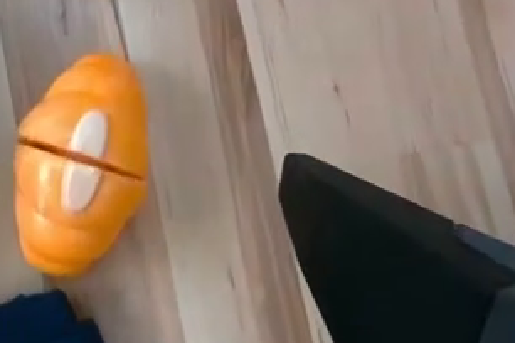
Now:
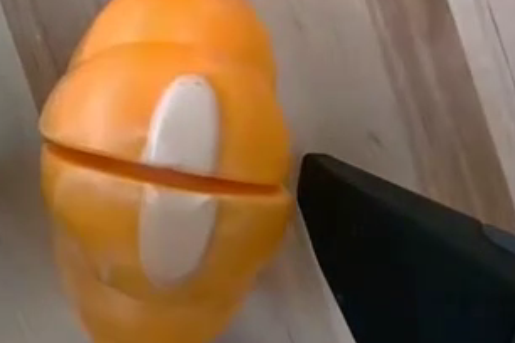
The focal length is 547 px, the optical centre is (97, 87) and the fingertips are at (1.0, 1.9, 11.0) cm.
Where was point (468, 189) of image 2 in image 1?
[260, 207]
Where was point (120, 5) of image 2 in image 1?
[70, 72]
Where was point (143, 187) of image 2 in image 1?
[66, 161]
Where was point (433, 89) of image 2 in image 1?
[245, 147]
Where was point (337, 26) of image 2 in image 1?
[194, 102]
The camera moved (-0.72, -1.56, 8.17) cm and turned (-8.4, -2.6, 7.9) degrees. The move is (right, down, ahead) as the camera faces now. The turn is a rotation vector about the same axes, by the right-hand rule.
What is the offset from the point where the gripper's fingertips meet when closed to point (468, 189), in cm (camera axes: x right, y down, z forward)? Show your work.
In image 1: (260, 207)
Lens distortion: small
Corrected for the turn = (260, 207) rotated by (8.4, 2.6, -7.9) degrees = (294, 101)
Disparity in x = 294 − 468 = -174 px
Pixels from centre = 294 − 97 = 197 px
Depth = (focal length × move right − pixels from centre × move ahead) / disparity = (547 × (-0.72) − 197 × 8.17) / (-174) = (-393.84 − 1609.49) / (-174) = -2003.33 / (-174) = 11.5 cm
Right of the camera = (x − centre x) × depth / focal length = (468 − 97) × 11.5 / 547 = 7.8 cm
Down from the camera = (y − centre y) × depth / focal length = (189 − 87) × 11.5 / 547 = 2.1 cm
Offset = (right, down, depth) − fingertips = (7.8, 2.1, 11.5) − (1.0, 1.9, 11.0) = (6.8, 0.2, 0.5) cm
Between the fingers? no
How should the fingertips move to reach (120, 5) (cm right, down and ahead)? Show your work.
In image 1: (70, 72)
Lens distortion: small
Corrected for the turn = (70, 72) rotated by (8.4, 2.6, -7.9) degrees = (87, -7)
Disparity in x = 87 − 120 = -33 px
Pixels from centre = 87 − 97 = -10 px
Depth = (focal length × move right − pixels from centre × move ahead) / disparity = (547 × (-0.72) − (-10) × 8.17) / (-33) = (-393.84 − (-81.7)) / (-33) = -312.14 / (-33) = 9.5 cm
Right of the camera = (x − centre x) × depth / focal length = (120 − 97) × 9.5 / 547 = 0.4 cm
Down from the camera = (y − centre y) × depth / focal length = (5 − 87) × 9.5 / 547 = -1.4 cm
Offset = (right, down, depth) − fingertips = (0.4, -1.4, 9.5) − (1.0, 1.9, 11.0) = (-0.6, -3.3, -1.5) cm
Between the fingers? no
